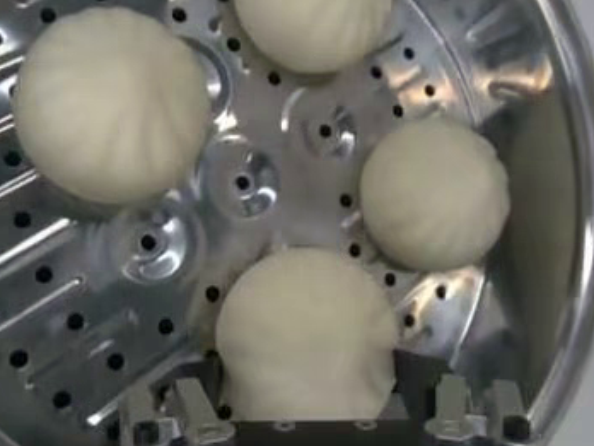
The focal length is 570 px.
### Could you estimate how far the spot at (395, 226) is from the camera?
Roughly 263 mm.

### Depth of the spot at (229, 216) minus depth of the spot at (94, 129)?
Roughly 58 mm farther from the camera.

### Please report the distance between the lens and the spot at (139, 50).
I'd estimate 203 mm.

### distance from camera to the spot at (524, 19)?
Depth: 273 mm.

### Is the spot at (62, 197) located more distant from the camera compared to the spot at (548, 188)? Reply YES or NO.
NO

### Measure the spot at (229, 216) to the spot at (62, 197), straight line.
About 70 mm, straight-line.

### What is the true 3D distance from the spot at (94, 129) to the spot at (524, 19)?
The distance is about 205 mm.

